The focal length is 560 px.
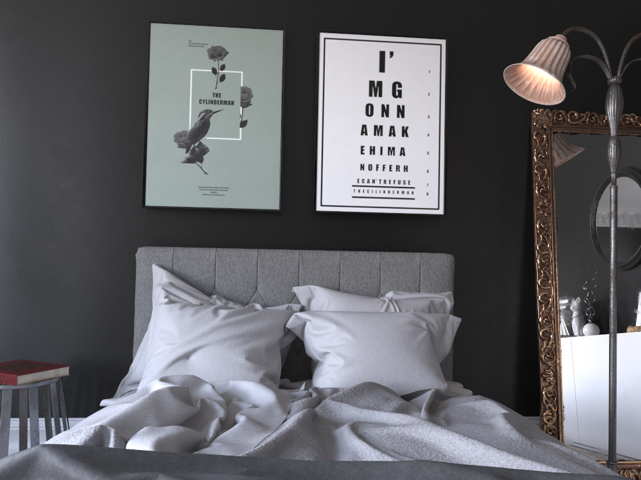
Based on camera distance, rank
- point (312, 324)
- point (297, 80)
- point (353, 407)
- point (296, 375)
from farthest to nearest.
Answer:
point (297, 80), point (296, 375), point (312, 324), point (353, 407)

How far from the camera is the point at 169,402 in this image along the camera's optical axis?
1669 mm

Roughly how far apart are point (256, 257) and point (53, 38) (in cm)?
172

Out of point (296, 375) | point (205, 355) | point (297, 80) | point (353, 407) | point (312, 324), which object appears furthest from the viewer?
point (297, 80)

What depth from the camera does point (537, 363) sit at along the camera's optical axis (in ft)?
11.0

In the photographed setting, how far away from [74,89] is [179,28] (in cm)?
69

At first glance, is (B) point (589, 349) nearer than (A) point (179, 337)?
No

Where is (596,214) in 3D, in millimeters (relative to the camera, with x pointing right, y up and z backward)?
(1658, 223, -3338)

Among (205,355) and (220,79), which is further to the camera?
(220,79)

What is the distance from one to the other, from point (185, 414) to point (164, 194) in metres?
1.75

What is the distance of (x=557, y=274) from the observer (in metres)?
3.26

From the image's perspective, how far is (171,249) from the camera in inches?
120

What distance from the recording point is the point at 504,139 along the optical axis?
3385 millimetres

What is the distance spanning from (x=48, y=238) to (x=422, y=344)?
2147 millimetres

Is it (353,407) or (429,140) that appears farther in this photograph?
(429,140)

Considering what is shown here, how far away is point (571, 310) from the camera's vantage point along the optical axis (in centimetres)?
326

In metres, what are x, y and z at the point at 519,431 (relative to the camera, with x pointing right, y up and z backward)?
(0.65, -0.59, -1.82)

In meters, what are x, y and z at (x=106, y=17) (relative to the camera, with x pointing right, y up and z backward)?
(-1.23, 1.35, -3.20)

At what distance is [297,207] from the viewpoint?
3264mm

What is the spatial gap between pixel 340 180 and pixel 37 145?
1.73 m

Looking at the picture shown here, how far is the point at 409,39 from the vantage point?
3.30 metres

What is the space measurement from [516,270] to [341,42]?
172 cm

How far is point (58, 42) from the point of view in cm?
317
